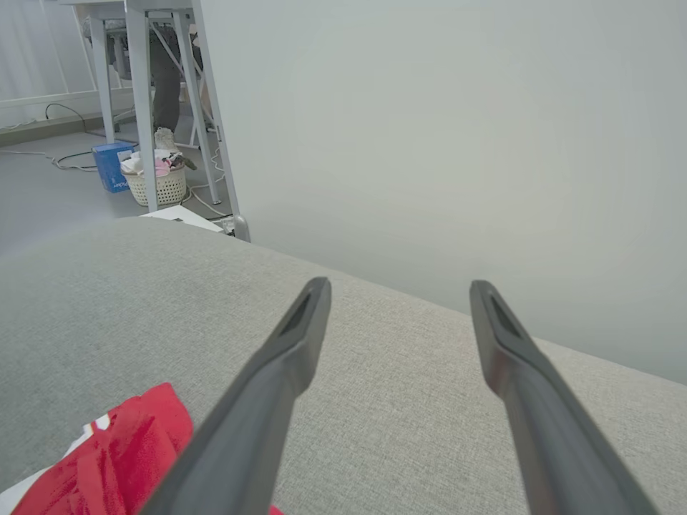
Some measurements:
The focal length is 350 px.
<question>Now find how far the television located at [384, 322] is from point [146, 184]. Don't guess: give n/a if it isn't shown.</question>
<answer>n/a</answer>
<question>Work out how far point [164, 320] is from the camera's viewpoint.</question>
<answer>Maybe 0.396 m.</answer>
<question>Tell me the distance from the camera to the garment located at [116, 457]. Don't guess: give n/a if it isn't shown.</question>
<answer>Close to 0.227 m.</answer>
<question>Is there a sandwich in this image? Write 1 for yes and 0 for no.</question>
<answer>0</answer>
